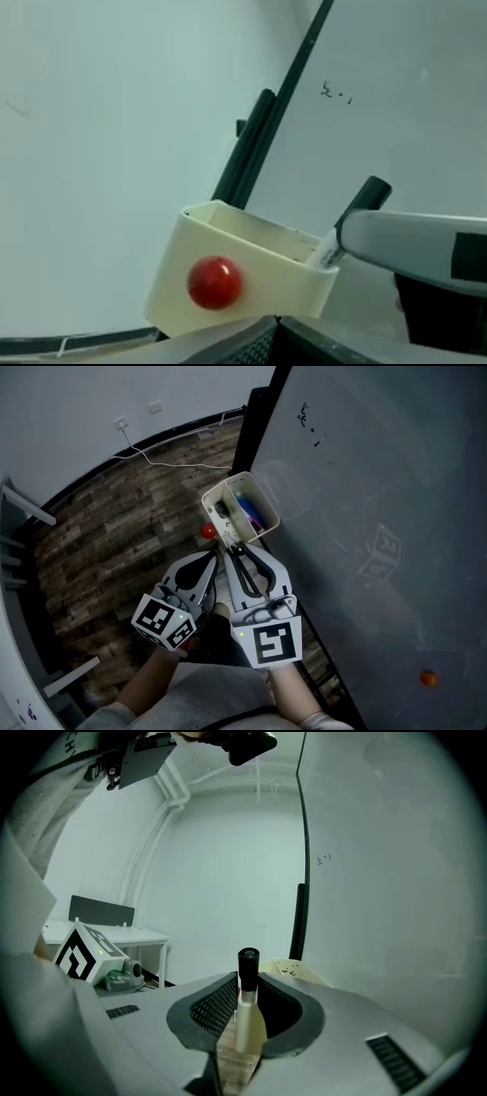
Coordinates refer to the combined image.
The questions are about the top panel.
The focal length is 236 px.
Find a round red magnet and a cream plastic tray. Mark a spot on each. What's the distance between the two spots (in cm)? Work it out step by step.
Round red magnet: pixel (216, 280), depth ~ 12.0 cm
Cream plastic tray: pixel (244, 258), depth ~ 14.0 cm
Gap in the image plane ~ 1.5 cm
Depth gap = 14.0 - 12.0 = 2.0 cm
Total distance = sqrt(gap in the image plane**2 + depth gap**2) = sqrt(1.5**2 + 2.0**2) = 2.5 cm
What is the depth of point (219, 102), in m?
1.68
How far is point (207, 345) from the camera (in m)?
0.08
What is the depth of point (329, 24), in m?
0.32
